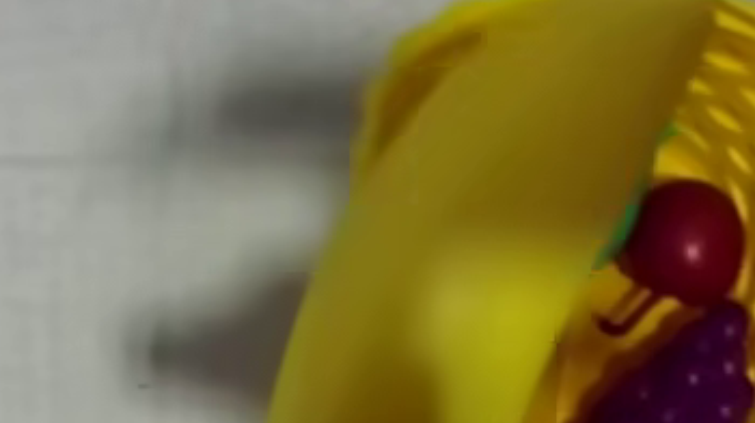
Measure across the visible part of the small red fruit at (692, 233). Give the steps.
Real size ≈ 4.0 cm
Endpoints: (666, 294), (714, 187)
Size in pixels = sqrt((714 - 666)^2 + (294 - 187)^2) = 117 px
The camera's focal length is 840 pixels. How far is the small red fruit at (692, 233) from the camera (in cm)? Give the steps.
Depth = focal length * real size / size in pixels = 840 * 4.0 / 117 = 28.7 cm
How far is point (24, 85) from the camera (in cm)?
29.6
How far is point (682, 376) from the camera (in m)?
0.27
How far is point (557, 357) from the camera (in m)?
0.30
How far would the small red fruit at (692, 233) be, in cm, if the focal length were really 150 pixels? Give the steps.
Depth = focal length * real size / size in pixels = 150 * 4.0 / 117 = 5.1 cm
